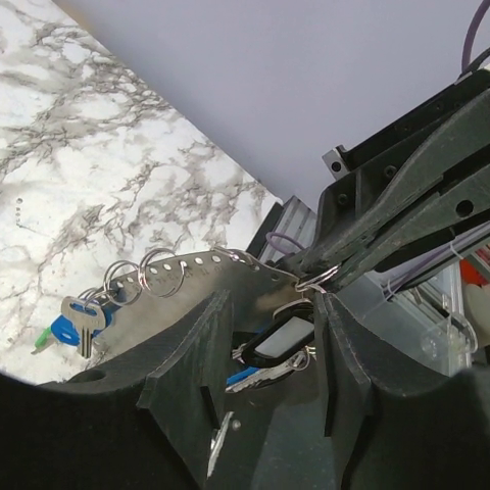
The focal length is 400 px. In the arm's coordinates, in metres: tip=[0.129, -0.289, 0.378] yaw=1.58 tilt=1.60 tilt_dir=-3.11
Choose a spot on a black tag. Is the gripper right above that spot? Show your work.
Black tag: pixel (283, 335)
Spot straight below the gripper: (44, 480)
Error right in the image: about 0.020 m
Error up in the image: about 0.002 m
Image right, in the arm's axes = (cos(yaw), sin(yaw)) = (cos(1.58), sin(1.58)) = (-0.009, 1.000)
Image up, in the arm's axes = (-sin(yaw), cos(yaw)) = (-1.000, -0.009)
Move = error right * image right + error up * image up = 0.020 * (-0.009, 1.000) + 0.002 * (-1.000, -0.009) = (-0.002, 0.020) m
Goal = tip + move = (0.129, -0.289) + (-0.002, 0.020) = (0.127, -0.269) m
Distance to move = sqrt((-0.002)^2 + 0.020^2) = 0.02010 m
Lined up (within 0.02 m)? 0.02010 >= 0.02, so no
